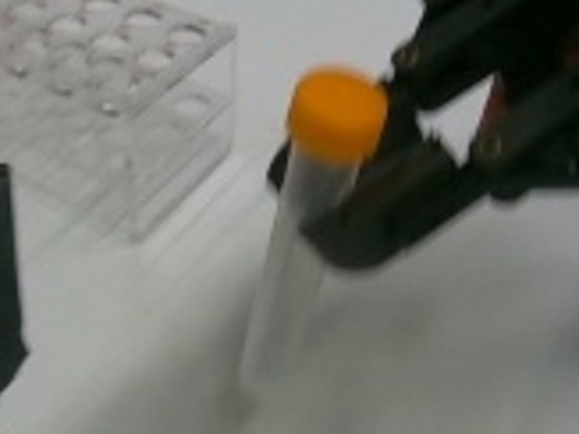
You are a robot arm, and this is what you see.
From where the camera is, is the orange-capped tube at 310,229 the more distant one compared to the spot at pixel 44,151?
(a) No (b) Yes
a

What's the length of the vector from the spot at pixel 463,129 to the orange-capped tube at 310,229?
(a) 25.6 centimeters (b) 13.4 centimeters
a

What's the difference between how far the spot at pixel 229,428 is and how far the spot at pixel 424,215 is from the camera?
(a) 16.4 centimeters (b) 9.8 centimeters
b

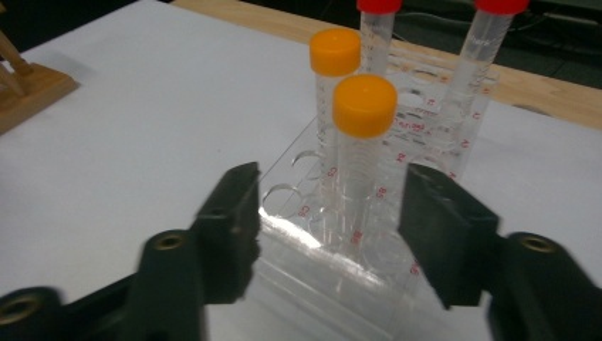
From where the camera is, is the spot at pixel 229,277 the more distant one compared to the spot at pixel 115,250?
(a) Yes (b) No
b

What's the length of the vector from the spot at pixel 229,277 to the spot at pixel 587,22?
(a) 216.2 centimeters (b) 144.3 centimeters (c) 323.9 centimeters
a

